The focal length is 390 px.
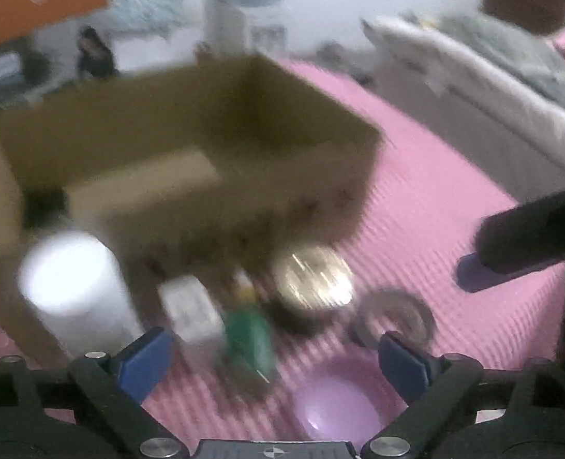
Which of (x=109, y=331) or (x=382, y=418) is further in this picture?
(x=382, y=418)

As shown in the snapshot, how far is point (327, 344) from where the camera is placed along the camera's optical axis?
26.8 centimetres

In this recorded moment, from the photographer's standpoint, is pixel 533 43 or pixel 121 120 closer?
pixel 121 120

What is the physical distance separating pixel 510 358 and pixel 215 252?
24.4 cm

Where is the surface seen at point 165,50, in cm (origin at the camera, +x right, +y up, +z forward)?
(-54.1, 83.9, 163.3)

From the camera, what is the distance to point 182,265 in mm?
255

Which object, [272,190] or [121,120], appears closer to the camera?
[272,190]

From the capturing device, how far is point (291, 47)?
194.7 centimetres

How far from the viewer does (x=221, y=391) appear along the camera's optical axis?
237mm

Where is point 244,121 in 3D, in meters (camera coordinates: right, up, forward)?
(-0.044, 0.126, 0.443)

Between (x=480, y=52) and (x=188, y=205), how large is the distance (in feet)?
2.58

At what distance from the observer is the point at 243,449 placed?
0.06m

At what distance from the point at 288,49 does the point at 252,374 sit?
2.03 meters

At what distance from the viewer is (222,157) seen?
16.73 inches

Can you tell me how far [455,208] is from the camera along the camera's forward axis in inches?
15.44

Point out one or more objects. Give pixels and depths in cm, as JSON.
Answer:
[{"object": "pink mat", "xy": [429, 213], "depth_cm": 38.2}]

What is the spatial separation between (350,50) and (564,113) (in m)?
1.78

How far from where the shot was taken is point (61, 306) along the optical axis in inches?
6.25
